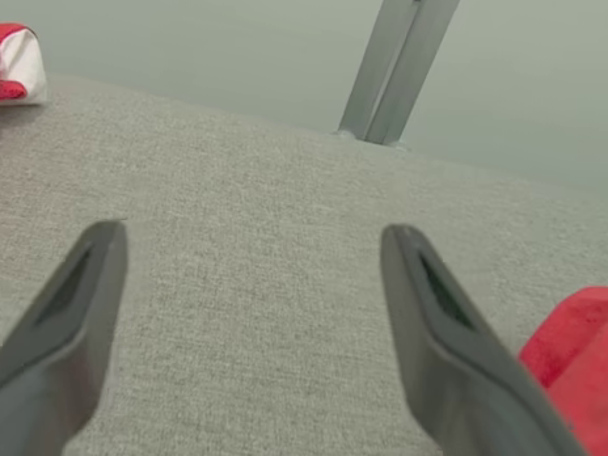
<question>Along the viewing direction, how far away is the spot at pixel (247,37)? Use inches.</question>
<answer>About 27.0 inches</answer>
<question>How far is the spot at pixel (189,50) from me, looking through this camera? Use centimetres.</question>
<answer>About 68.7 centimetres</answer>
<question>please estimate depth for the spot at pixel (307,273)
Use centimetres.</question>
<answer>About 28.4 centimetres</answer>
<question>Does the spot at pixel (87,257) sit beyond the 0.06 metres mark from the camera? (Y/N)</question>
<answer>Y</answer>
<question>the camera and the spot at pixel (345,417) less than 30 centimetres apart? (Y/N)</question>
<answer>Y</answer>
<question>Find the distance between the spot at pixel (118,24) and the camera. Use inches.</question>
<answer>About 26.2 inches</answer>
